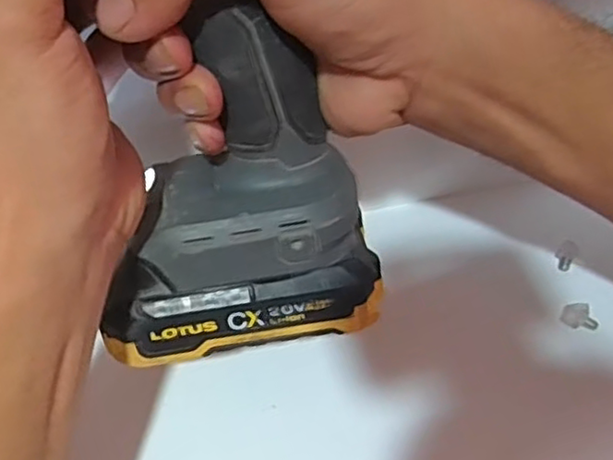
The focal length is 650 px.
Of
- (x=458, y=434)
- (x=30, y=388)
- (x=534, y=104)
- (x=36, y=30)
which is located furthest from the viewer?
(x=458, y=434)

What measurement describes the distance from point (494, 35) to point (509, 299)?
6.78 inches

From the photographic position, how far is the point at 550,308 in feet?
1.109

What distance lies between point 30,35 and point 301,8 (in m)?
0.077

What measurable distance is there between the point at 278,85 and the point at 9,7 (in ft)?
0.300

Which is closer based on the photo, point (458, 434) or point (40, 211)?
point (40, 211)

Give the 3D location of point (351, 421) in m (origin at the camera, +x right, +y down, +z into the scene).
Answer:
(0.020, 0.087, 0.296)

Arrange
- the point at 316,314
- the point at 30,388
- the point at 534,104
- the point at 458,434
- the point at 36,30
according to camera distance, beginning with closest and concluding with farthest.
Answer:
the point at 36,30 < the point at 30,388 < the point at 534,104 < the point at 316,314 < the point at 458,434

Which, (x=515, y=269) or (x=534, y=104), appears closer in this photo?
(x=534, y=104)

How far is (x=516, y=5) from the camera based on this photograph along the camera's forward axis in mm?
209

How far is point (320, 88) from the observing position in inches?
9.32

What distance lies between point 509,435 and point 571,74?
19.4 centimetres

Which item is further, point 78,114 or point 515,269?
point 515,269

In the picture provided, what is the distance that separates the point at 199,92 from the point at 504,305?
0.207 m

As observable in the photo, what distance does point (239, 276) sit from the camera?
0.813ft

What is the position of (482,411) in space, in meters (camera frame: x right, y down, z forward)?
(0.090, 0.093, 0.334)

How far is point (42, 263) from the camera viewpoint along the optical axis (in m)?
0.186

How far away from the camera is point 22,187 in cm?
17.9

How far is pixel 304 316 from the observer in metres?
0.255

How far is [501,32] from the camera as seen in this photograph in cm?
21.2

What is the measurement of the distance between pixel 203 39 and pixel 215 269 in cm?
8.3

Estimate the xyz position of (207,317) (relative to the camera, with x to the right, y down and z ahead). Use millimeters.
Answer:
(-38, 34, 251)

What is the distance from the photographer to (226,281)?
0.248 metres
